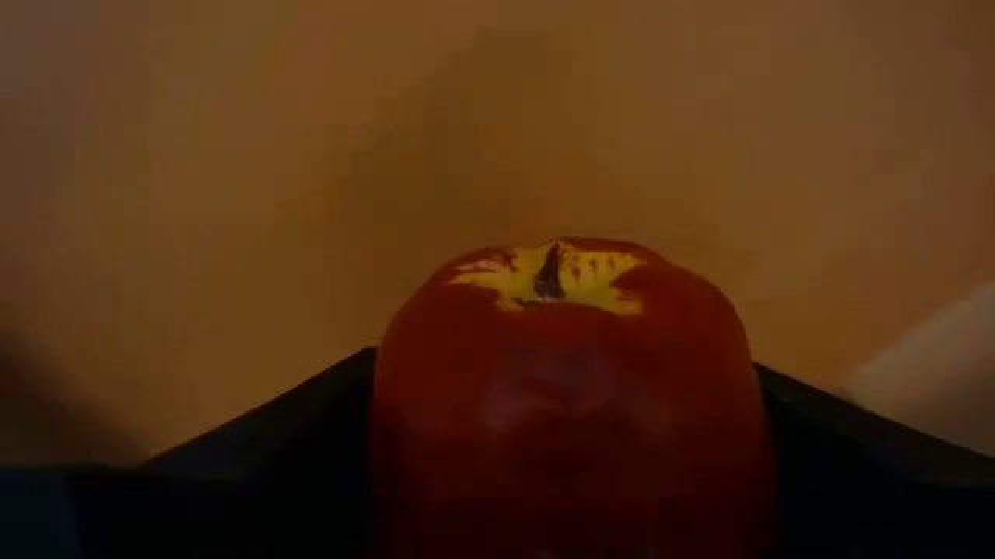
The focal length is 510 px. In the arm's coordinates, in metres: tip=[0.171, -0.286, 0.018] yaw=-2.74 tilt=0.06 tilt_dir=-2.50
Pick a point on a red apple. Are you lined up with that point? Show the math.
Red apple: pixel (568, 406)
Where the gripper would land: (547, 371)
Offset right in the picture ~ -0.004 m
Offset up in the picture ~ 0.017 m (measured parallel to the ground, though from here the point appears below the landing spot)
Picture right, in the arm's axes = (cos(yaw), sin(yaw)) = (cos(-2.74), sin(-2.74)) = (-0.920, -0.391)
Picture up, in the arm's axes = (-sin(yaw), cos(yaw)) = (0.391, -0.920)
Move = offset right * picture right + offset up * picture up = -0.004 * (-0.920, -0.391) + 0.017 * (0.391, -0.920) = (0.010, -0.014) m
New position = tip + move = (0.171, -0.286) + (0.010, -0.014) = (0.181, -0.300) m
Distance to move = sqrt(0.010**2 + (-0.014)**2) = 0.017 m
Lined up (within 0.02 m)? 0.017 < 0.02, so yes
